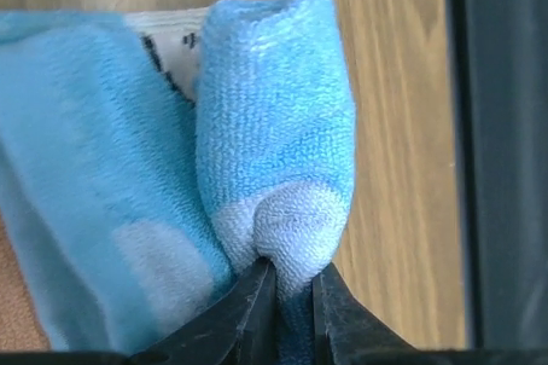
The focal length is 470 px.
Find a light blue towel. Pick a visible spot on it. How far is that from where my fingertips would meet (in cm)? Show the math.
Where the fingertips would meet: at (295, 267), depth ≈ 14.9 cm
Light blue towel: at (139, 196), depth ≈ 11.2 cm
Ahead = object depth − fingertip depth = 11.2 − 14.9 = -3.7 cm
Right of the fingertips ≈ -3.6 cm
Down from the fingertips ≈ -2.1 cm
Distance = √(ahead² + right² + down²) = √((-3.7)² + (-3.6)² + (-2.1)²) = 5.6 cm
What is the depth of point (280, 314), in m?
0.126
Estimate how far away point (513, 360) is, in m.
0.034
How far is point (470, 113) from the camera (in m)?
0.239
